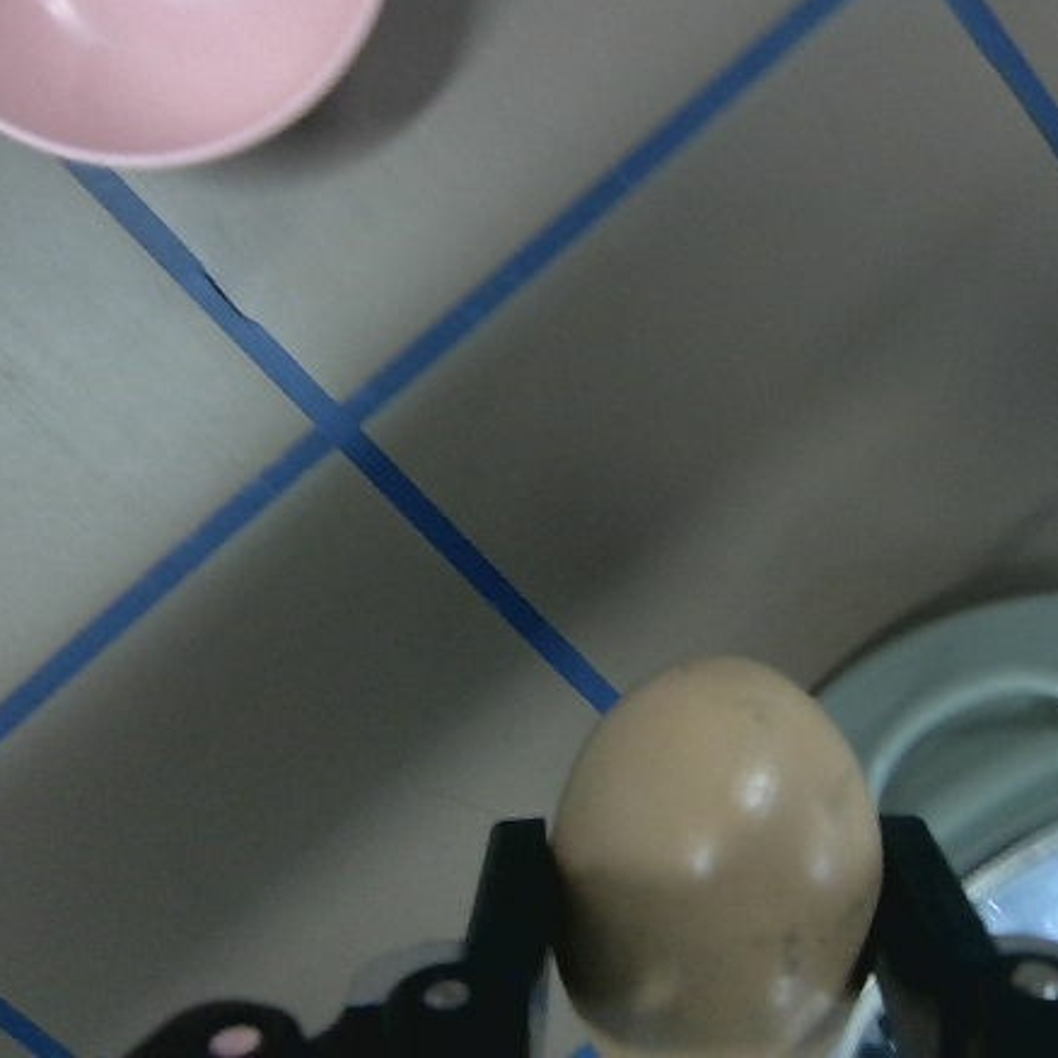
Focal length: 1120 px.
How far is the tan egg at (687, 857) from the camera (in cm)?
14.2
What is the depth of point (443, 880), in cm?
40.1
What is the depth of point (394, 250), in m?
0.35
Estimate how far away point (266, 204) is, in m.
0.35
